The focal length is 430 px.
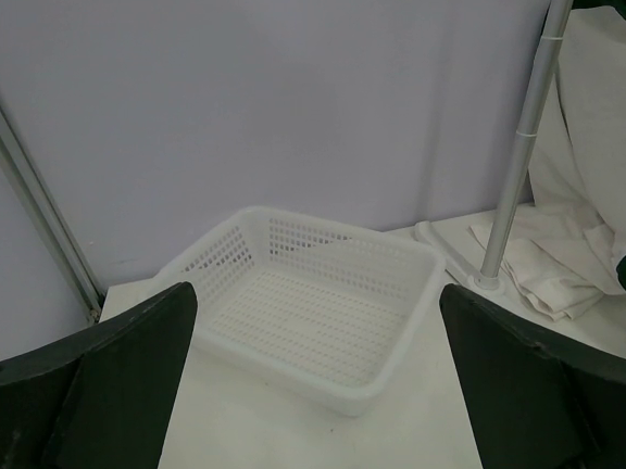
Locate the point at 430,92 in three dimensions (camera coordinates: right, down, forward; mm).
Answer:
(187, -225, 667)

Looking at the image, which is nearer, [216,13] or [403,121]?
[216,13]

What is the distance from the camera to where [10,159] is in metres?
0.573

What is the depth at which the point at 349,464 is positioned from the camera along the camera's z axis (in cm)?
44.6

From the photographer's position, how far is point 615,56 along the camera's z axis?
1.983 feet

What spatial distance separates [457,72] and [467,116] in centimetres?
8.1

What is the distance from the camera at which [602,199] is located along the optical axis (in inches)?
27.96

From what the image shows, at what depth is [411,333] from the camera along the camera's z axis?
0.461 metres

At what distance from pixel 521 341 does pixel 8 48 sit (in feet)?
2.137

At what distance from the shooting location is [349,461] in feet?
1.472

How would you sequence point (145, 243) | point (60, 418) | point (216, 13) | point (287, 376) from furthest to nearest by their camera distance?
point (145, 243), point (216, 13), point (287, 376), point (60, 418)

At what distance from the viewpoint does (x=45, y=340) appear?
0.590 m

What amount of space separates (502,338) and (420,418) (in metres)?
0.431

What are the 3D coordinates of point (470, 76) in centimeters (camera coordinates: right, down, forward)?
(24.9, -25.1, 66.4)

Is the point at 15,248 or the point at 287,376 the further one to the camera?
the point at 15,248

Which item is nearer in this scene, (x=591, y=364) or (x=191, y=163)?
(x=591, y=364)

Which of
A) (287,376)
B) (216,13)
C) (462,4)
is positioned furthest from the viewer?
(462,4)

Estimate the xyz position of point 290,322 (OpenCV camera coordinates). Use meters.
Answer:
(-0.032, 0.129, 0.617)

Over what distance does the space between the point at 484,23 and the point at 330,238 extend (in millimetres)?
394

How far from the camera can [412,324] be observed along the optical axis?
470mm

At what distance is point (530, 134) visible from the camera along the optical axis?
18.85 inches

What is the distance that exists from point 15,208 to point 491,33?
2.383ft

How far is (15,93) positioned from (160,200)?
0.225 metres
